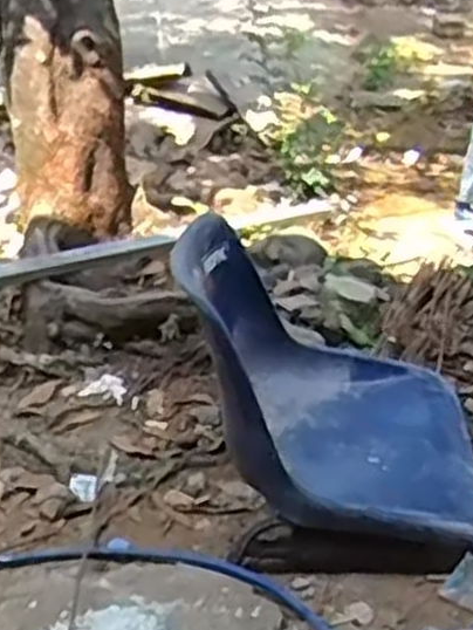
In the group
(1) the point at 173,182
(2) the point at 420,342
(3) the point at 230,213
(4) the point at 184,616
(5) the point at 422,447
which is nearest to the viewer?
(4) the point at 184,616

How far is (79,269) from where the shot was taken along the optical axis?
191.6 cm

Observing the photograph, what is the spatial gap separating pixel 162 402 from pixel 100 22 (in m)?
0.919

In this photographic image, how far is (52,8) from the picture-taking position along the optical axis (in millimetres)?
2043

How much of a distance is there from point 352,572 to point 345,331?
2.091ft

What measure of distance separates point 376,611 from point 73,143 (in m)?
1.250

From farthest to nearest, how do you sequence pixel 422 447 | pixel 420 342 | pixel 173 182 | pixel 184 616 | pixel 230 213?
pixel 173 182 → pixel 230 213 → pixel 420 342 → pixel 422 447 → pixel 184 616

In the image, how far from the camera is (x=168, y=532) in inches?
54.56

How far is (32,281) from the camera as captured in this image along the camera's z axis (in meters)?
1.847

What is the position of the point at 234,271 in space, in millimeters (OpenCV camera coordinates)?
(-1, -69, 1470)

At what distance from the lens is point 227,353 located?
1187mm

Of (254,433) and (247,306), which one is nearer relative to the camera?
(254,433)

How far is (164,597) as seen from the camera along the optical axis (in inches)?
48.41

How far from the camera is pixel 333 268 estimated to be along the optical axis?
2.050 meters

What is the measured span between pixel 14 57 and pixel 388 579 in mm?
1343

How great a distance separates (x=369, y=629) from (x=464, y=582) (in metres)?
0.156

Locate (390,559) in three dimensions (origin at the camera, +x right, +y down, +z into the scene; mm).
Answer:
(222, 353, 1249)

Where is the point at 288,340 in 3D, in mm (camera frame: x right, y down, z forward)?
(92, 45, 1555)

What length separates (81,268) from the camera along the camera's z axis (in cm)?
192.2

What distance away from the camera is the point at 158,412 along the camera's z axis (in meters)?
1.659

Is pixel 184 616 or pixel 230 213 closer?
pixel 184 616

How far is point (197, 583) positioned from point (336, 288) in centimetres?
84.4
